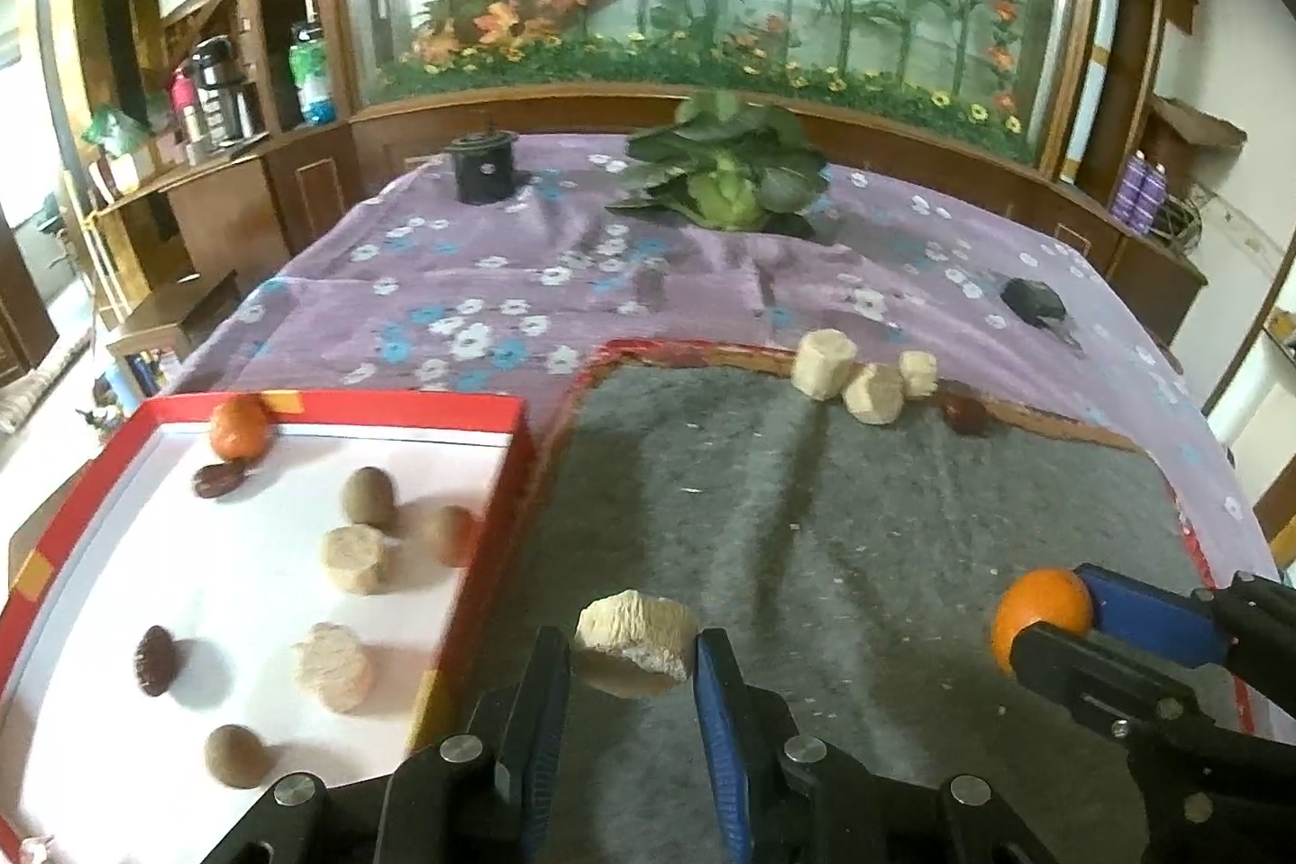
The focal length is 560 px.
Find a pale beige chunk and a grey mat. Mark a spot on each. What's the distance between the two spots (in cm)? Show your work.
Pale beige chunk: pixel (634, 654), depth ~ 11.3 cm
Grey mat: pixel (816, 575), depth ~ 20.6 cm
Difference across the image ~ 7.2 cm
Depth difference = 20.6 - 11.3 = 9.3 cm
Total distance = sqrt(difference across the image**2 + depth difference**2) = sqrt(7.2**2 + 9.3**2) = 11.8 cm
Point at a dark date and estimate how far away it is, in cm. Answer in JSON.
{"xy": [965, 413], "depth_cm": 25.0}
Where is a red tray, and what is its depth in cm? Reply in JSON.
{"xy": [491, 557], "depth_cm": 19.2}
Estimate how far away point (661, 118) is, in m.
1.01
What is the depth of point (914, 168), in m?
1.01
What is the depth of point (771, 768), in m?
0.08
